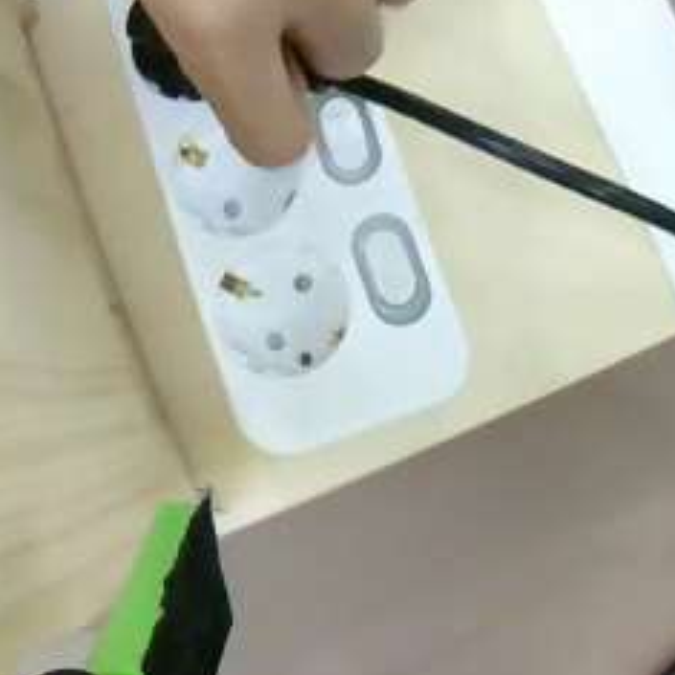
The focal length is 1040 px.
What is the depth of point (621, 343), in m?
0.327
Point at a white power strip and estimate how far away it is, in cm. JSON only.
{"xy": [340, 248], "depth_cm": 28.9}
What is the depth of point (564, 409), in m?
0.376
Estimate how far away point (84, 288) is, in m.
0.293
